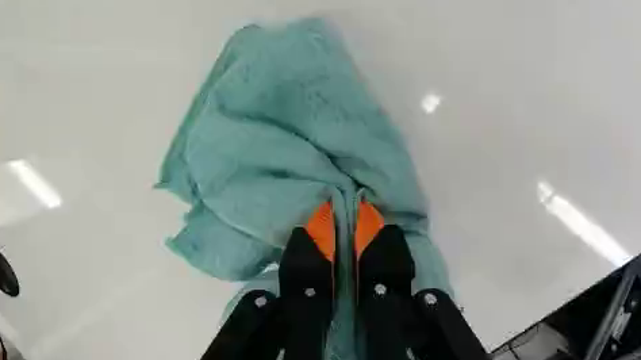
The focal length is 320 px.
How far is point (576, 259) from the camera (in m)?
0.187
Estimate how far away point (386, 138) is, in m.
0.191
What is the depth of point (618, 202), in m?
0.171
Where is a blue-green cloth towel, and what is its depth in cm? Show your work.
Position in the image: (283, 133)
Edges: (241, 281), (392, 123)
Apparent size = √((392 − 241)² + (281 − 123)²) = 219 px
Actual size ≈ 12.9 cm
Depth = focal length × actual size ÷ apparent size = 320 × 12.9 ÷ 219 = 18.8 cm
